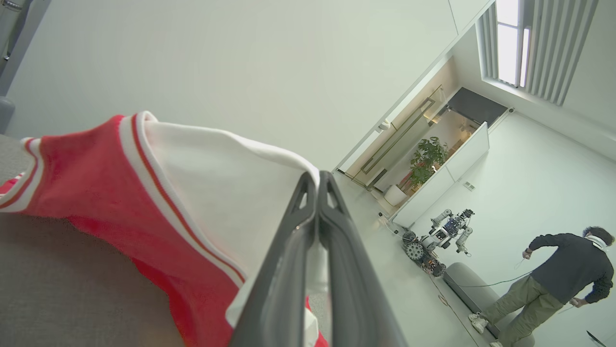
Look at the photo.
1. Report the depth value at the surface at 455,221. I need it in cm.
Maybe 280 centimetres.
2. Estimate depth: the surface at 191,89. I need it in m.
Roughly 0.59 metres.
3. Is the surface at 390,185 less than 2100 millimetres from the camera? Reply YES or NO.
NO
